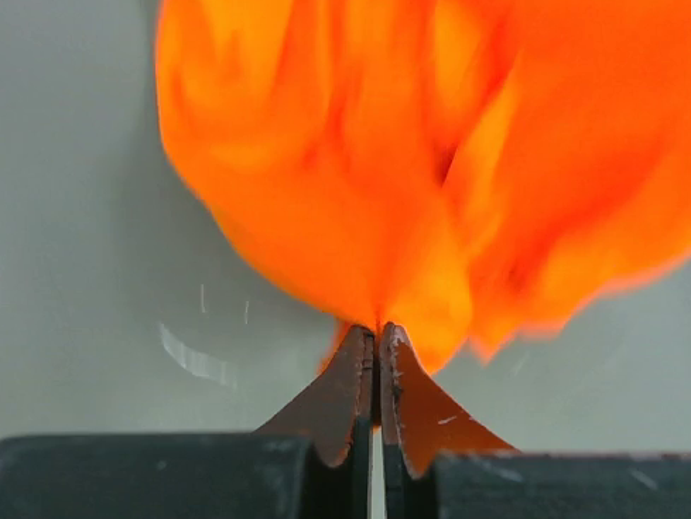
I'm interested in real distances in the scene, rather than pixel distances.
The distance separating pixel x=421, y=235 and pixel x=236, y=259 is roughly 9.3 cm.
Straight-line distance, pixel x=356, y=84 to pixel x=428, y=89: 3.6 cm.
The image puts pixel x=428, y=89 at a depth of 27.2 cm.
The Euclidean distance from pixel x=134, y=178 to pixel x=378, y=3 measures 14.4 cm.
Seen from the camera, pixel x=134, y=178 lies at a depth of 26.7 cm.
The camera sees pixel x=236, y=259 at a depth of 28.0 cm.
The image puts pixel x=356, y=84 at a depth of 27.1 cm.
